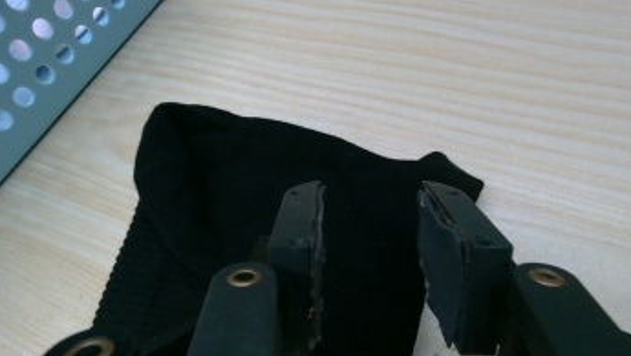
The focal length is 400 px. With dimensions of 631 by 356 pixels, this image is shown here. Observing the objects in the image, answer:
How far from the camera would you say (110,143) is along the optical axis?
0.675 ft

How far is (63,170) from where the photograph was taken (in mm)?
201

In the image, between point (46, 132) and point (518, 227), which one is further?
point (46, 132)

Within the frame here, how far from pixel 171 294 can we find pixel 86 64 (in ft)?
0.478

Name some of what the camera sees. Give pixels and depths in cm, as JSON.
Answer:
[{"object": "sock", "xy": [205, 190], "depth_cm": 17.9}, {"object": "wall", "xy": [22, 62], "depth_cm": 19.2}]

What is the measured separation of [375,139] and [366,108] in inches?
0.76

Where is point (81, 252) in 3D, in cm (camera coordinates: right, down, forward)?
(-10.1, 3.3, 17.6)

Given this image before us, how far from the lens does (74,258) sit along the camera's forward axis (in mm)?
175

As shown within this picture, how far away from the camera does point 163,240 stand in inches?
6.51

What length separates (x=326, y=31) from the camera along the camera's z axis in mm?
225

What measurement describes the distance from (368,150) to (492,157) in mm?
54

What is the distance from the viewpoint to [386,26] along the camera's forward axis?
0.725 ft

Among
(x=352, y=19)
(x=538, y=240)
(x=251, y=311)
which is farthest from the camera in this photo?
(x=352, y=19)

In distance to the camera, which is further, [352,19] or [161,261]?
[352,19]

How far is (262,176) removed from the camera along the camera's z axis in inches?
6.99

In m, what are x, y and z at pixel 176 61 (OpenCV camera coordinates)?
(-0.078, -0.066, 0.230)

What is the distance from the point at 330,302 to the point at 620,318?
10.1 cm

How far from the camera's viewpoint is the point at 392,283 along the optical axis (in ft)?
0.438
